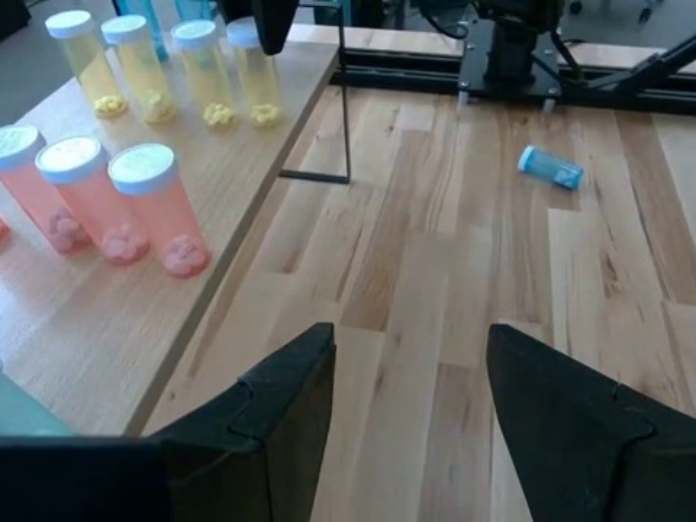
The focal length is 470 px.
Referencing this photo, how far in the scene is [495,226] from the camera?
0.445m

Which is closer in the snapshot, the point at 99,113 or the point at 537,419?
the point at 537,419

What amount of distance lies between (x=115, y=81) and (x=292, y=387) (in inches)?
13.45

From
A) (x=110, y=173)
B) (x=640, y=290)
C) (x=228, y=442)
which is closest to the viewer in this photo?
(x=228, y=442)

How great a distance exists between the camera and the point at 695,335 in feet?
1.153

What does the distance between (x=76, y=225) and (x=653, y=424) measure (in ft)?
0.859

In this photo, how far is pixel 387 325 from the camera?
0.381m

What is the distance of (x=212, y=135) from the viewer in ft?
1.037

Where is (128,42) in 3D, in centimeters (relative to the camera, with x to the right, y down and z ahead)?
(-13.3, -13.3, 29.4)

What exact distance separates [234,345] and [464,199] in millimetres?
264

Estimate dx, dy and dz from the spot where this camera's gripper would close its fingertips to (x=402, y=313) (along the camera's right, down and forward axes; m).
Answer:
(0.028, 0.024, 0.278)

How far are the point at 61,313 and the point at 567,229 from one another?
40.6cm

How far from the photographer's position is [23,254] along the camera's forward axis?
0.254m

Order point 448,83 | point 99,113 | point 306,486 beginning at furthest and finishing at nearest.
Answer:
point 448,83
point 99,113
point 306,486

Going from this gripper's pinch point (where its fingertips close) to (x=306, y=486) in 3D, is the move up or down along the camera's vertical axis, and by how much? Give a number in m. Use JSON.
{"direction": "down", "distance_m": 0.018}

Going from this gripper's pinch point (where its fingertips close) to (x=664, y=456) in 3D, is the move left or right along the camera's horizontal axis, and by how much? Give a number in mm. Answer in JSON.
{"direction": "right", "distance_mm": 19}

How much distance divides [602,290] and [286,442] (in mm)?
393

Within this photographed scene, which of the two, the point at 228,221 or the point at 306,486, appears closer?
the point at 306,486

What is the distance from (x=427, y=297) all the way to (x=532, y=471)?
1.034 feet

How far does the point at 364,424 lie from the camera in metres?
0.328

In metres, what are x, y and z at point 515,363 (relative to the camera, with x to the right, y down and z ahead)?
(0.032, 0.020, 0.088)

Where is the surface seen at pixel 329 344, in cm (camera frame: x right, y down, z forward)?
(-0.3, 1.7, 9.3)

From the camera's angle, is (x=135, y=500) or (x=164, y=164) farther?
(x=164, y=164)

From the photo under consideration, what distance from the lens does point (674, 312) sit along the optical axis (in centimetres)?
36.7

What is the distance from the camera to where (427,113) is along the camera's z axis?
1.915ft

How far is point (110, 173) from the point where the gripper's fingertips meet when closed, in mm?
152

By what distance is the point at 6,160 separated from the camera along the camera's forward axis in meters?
0.209
